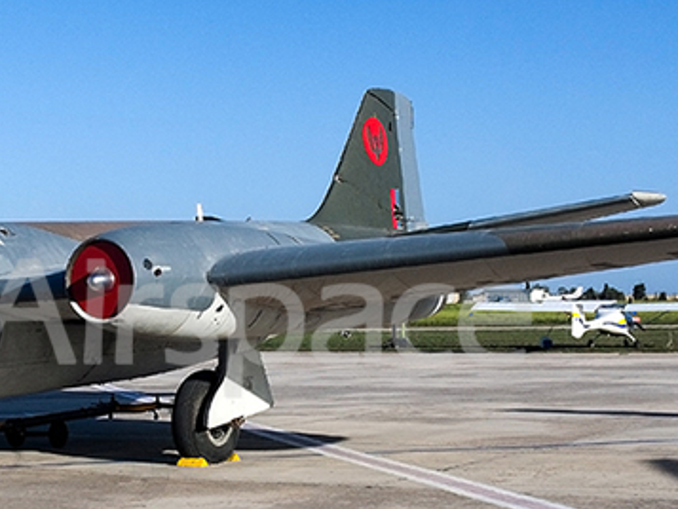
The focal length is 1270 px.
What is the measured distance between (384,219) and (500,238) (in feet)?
20.7

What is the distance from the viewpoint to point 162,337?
1338 centimetres

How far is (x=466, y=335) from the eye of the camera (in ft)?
176

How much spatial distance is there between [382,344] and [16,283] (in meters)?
37.4

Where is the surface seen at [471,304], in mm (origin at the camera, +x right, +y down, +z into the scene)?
(7107, 2794, 71225)

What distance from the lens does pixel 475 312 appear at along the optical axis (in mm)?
72390

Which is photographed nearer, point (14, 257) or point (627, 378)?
point (14, 257)

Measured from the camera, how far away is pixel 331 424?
61.6ft

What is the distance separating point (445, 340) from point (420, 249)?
131 ft

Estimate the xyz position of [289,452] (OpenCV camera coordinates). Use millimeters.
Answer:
(-587, 2377, 15233)

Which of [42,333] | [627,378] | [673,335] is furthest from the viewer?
[673,335]

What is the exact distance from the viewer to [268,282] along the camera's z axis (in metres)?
13.2

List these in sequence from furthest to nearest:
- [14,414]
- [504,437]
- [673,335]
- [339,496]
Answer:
[673,335] > [14,414] > [504,437] > [339,496]

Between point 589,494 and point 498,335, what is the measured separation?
146 ft

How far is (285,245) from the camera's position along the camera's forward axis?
49.3 ft

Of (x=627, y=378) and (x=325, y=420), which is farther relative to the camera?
(x=627, y=378)

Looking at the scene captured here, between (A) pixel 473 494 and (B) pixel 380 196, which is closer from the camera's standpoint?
(A) pixel 473 494

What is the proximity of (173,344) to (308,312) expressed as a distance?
1.60m

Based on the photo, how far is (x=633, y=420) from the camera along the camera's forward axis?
18.7 m

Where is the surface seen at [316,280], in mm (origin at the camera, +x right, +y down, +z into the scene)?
(-244, 270, 13379)

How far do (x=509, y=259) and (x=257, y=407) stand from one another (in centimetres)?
363

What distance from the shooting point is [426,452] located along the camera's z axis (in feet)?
49.3

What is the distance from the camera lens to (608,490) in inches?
469
